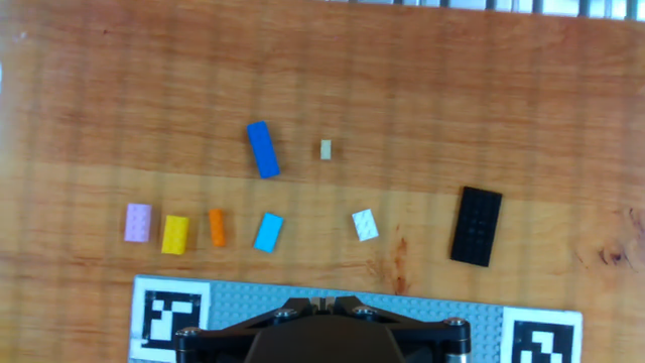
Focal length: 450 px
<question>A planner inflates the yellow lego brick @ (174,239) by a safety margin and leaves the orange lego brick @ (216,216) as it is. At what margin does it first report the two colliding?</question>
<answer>Approximately 19 mm.</answer>
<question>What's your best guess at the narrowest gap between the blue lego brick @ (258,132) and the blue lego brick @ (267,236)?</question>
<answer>Approximately 30 mm.</answer>
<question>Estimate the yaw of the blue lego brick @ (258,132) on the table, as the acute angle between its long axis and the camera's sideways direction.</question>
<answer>Approximately 74°.</answer>
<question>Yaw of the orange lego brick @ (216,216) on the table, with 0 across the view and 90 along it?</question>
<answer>Approximately 83°.</answer>
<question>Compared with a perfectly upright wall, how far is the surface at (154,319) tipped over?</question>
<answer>Approximately 88°.</answer>
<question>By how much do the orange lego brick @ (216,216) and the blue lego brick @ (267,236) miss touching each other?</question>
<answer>Approximately 26 mm.</answer>
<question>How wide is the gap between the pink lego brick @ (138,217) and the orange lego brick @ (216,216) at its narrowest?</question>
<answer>Approximately 53 mm.</answer>
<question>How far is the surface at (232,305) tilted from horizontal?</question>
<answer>Approximately 1°.</answer>
